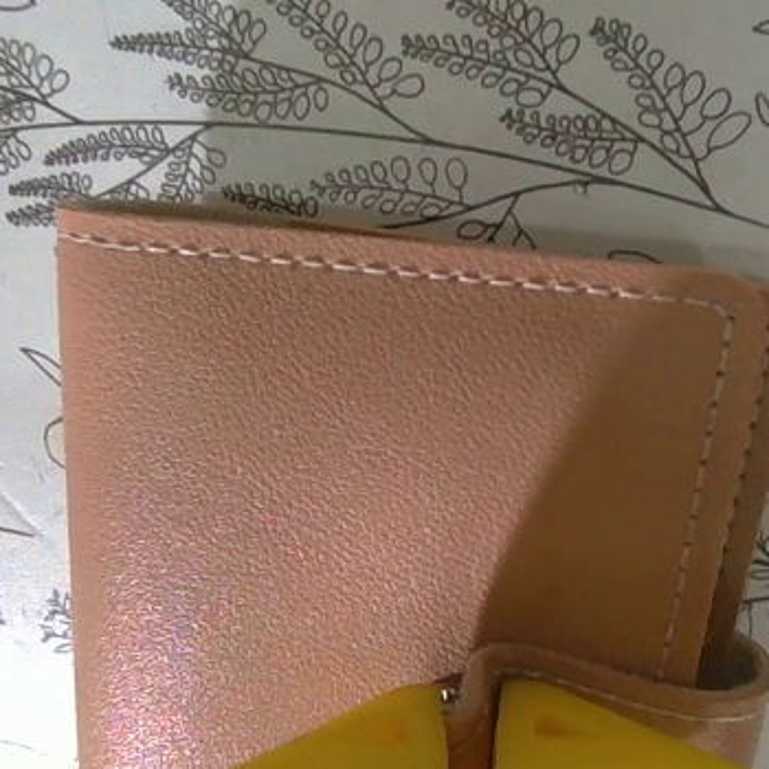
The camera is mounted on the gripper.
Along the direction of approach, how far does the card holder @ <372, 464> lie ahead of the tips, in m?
About 0.006m, forward only.
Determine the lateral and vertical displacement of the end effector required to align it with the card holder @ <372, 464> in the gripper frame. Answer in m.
Move 0.010m left and 0.030m up.
